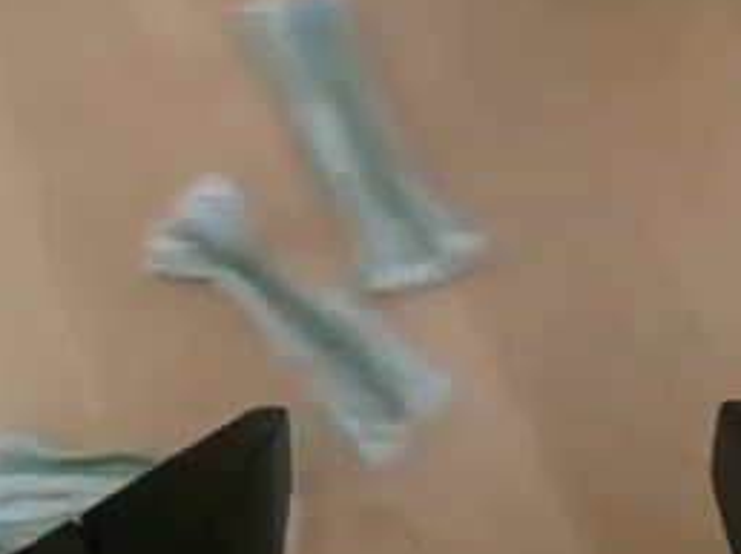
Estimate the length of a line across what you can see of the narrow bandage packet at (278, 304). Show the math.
Physical size ~ 8.3 cm
Edges: (175, 213), (413, 425)
Apparent size = sqrt((413 - 175)**2 + (425 - 213)**2) = 319 px
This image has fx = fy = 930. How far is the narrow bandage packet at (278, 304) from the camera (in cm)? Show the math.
Distance = focal length * physical size / apparent size = 930 * 8.3 / 319 = 24.2 cm
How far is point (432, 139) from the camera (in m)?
0.237
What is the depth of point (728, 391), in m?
0.211
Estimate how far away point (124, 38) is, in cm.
26.1
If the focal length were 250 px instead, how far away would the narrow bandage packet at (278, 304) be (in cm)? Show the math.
Distance = focal length * physical size / apparent size = 250 * 8.3 / 319 = 6.5 cm
